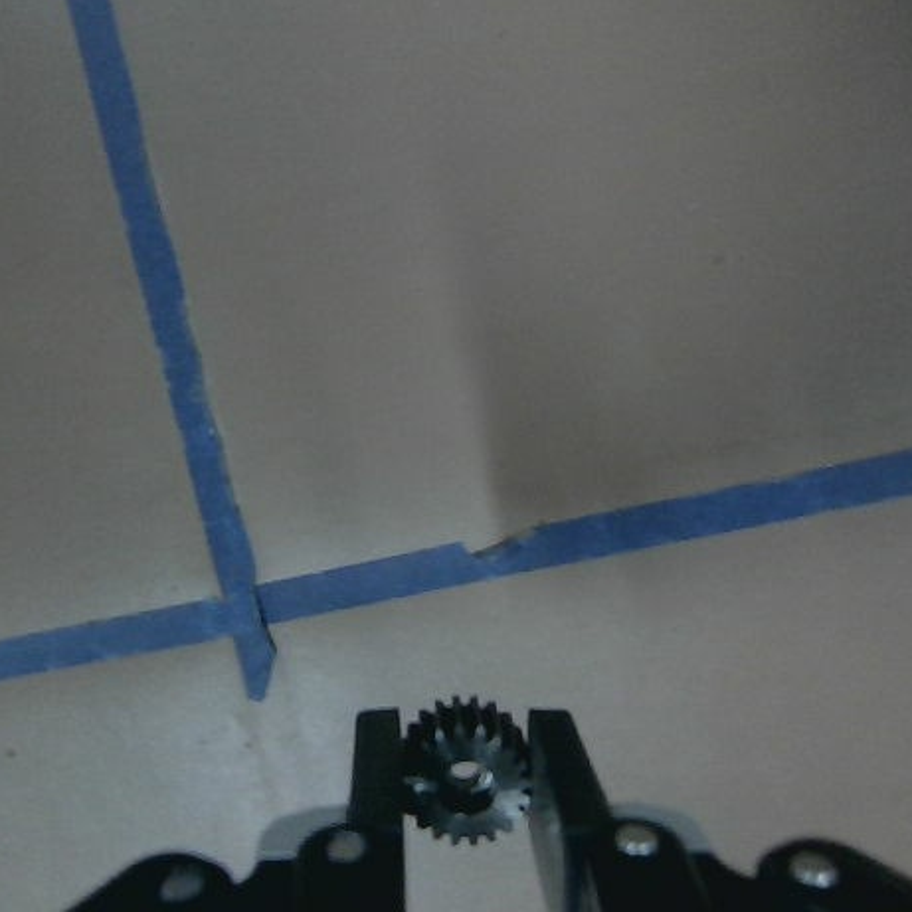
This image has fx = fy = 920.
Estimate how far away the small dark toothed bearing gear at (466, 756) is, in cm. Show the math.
Real span ≈ 2.1 cm
Edges: (466, 703), (466, 839)
Span in pixels = 839 - 703 = 136 px
Depth = focal length * real span / span in pixels = 920 * 2.1 / 136 = 14.2 cm
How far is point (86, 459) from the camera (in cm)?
22.2
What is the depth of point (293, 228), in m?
0.210
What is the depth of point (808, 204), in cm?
19.5
